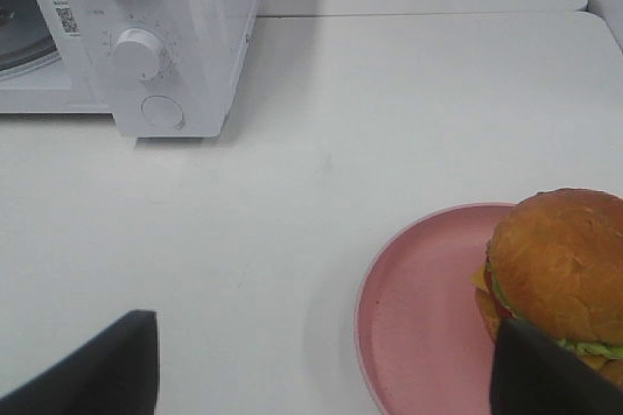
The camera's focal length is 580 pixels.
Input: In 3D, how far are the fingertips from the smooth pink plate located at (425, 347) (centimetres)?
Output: 27.8
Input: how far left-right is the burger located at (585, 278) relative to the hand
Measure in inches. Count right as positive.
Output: 5.3
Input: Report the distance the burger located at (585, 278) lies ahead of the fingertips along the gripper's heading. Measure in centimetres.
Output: 16.6
